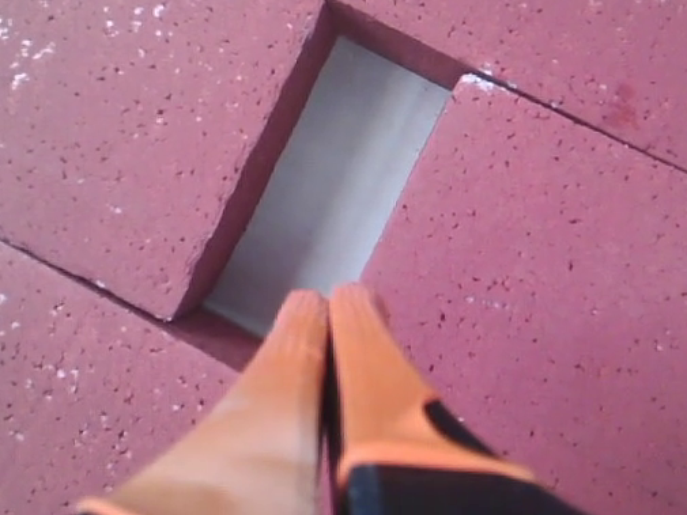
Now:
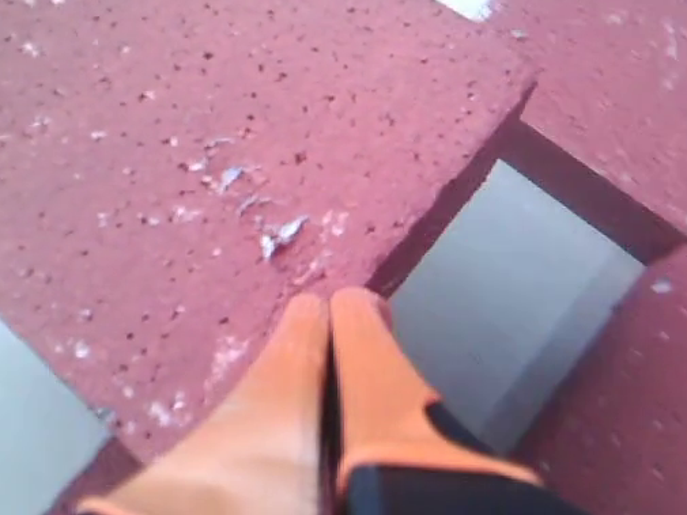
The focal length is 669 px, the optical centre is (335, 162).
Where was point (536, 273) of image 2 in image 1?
out of view
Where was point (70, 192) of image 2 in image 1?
out of view
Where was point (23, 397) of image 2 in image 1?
out of view
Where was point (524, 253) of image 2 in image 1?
out of view
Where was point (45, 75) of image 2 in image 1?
out of view
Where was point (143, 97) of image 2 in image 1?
out of view
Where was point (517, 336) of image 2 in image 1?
out of view
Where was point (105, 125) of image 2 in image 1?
out of view
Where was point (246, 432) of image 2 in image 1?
on the gripper
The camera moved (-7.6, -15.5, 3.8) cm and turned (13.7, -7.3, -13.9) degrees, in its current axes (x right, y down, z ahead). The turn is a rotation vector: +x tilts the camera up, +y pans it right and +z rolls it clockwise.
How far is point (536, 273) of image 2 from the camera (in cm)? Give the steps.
Match in image 1: out of view, so can't triangulate
Depth ≈ 24.2 cm
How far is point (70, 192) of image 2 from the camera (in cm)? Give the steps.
Match in image 1: out of view, so can't triangulate
Depth ≈ 13.9 cm
